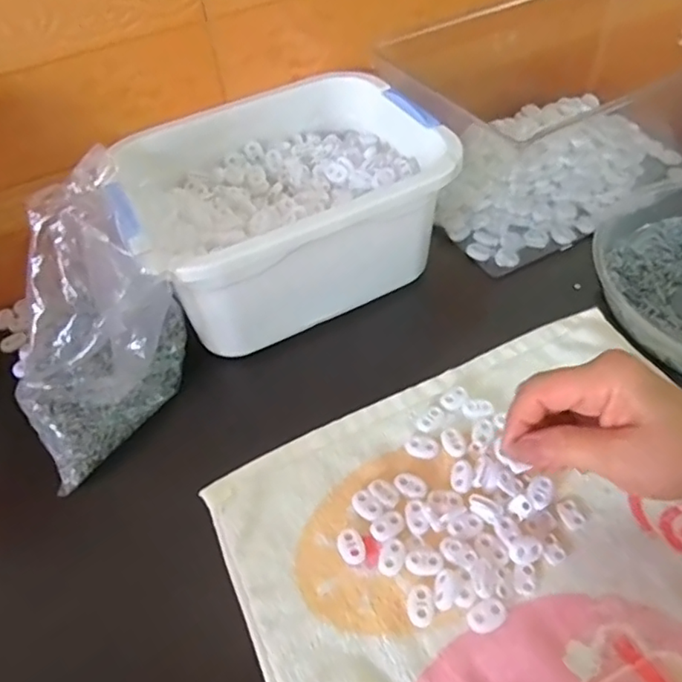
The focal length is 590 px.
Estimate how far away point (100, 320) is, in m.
0.35
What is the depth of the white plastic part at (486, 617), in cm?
33.3
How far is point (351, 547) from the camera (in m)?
0.36
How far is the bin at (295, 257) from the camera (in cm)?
49.1
